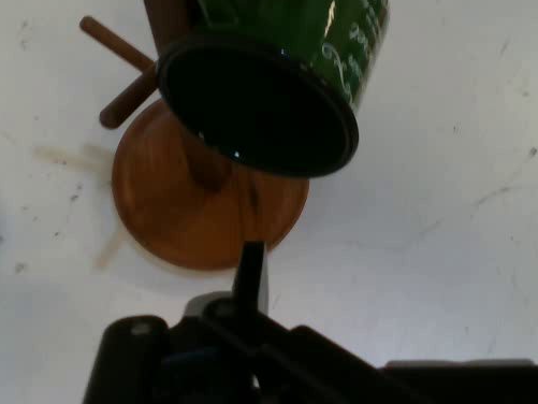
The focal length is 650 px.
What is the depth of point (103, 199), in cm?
49.6
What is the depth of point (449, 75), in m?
0.542
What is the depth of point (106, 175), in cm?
50.4
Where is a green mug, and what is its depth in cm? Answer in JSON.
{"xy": [264, 82], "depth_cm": 29.1}
